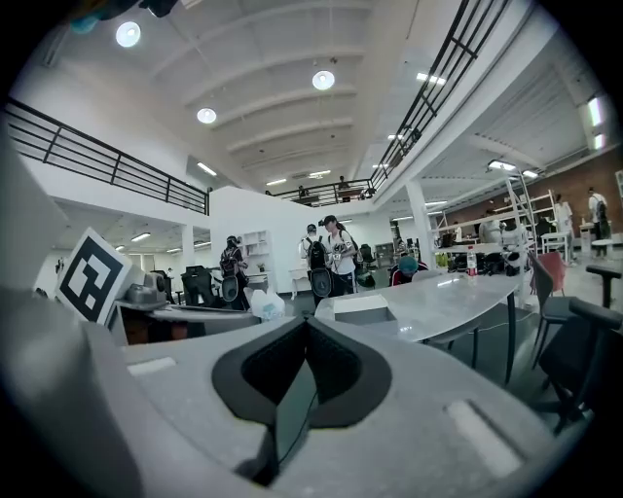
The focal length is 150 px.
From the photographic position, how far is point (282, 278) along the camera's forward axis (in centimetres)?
391.6

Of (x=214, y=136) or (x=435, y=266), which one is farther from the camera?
(x=214, y=136)

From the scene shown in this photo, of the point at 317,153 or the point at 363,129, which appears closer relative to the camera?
the point at 363,129

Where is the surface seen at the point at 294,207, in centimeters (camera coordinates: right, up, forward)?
(-42.5, 110.8, 403.5)

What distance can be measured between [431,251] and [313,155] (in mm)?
6650

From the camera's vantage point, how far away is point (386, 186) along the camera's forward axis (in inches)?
148.96

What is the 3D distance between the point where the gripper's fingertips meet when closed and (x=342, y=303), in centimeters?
65.2

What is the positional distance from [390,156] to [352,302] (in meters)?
4.616

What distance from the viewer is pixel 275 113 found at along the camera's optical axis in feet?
14.268

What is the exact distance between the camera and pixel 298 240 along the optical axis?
3.952m

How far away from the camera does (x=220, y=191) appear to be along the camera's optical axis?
4323mm

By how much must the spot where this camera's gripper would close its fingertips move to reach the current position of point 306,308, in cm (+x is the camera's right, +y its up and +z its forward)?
(-6.0, -115.7, 263.2)

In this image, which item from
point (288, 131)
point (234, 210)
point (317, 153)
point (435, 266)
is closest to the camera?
point (435, 266)

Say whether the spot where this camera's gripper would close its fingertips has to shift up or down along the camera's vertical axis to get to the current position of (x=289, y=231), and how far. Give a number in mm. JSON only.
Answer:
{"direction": "up", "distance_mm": 492}

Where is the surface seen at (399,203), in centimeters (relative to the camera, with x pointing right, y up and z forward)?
(361.8, 174.0, 524.5)

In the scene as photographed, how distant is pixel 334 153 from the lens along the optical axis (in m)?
6.595

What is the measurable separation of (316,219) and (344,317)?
139.24 inches

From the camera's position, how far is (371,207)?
5.126 m

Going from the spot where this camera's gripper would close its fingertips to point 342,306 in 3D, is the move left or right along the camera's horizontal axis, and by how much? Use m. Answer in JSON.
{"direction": "right", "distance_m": 0.162}

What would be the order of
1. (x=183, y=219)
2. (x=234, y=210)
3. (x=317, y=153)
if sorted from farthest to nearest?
(x=317, y=153)
(x=234, y=210)
(x=183, y=219)

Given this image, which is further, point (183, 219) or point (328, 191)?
point (328, 191)

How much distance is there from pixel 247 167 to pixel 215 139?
2.213 metres

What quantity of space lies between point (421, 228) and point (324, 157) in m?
6.125

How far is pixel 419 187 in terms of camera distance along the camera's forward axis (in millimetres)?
2771

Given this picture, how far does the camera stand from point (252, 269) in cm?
397.7

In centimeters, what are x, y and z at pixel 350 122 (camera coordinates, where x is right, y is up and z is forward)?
(172.2, 521.0, 490.9)

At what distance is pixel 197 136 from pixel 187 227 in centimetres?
376.4
